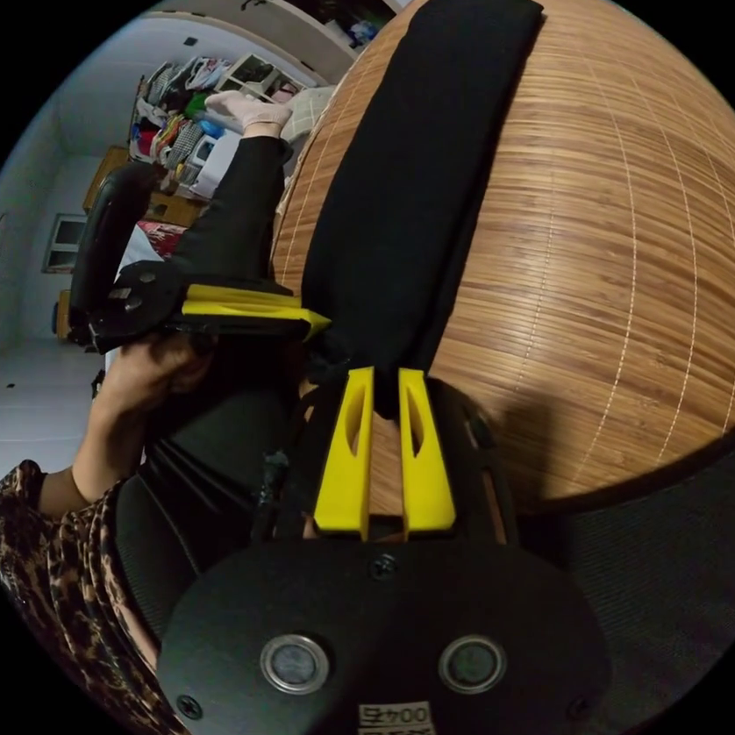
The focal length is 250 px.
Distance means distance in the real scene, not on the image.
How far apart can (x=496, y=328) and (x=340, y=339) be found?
0.483ft

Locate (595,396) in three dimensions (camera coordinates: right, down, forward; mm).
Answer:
(167, 18, 130)

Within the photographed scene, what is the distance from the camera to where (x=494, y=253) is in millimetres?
176

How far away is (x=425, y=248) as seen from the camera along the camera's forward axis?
19.0 cm

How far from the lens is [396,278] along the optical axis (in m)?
0.20

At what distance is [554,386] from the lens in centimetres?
15.0

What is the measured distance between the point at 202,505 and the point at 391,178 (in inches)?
14.78

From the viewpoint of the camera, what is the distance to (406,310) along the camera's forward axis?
201 millimetres

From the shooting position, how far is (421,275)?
19.3cm

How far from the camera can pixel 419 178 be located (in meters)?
0.19

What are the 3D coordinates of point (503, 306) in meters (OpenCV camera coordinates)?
(0.107, -0.050, 0.173)

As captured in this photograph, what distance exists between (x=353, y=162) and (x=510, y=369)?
27.1 centimetres

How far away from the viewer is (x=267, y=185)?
0.41 meters

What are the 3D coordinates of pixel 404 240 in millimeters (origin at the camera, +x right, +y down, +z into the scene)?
(31, -111, 199)

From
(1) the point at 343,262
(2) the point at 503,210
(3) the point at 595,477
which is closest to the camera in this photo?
(3) the point at 595,477

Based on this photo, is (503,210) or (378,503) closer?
(503,210)

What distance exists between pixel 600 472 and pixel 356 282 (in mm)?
270

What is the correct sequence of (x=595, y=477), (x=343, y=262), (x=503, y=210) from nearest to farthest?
(x=595, y=477), (x=503, y=210), (x=343, y=262)

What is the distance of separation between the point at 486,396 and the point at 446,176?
19.7 cm

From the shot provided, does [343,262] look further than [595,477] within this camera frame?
Yes

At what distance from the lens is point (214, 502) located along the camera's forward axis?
20.8cm

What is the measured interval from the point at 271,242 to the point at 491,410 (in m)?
0.40
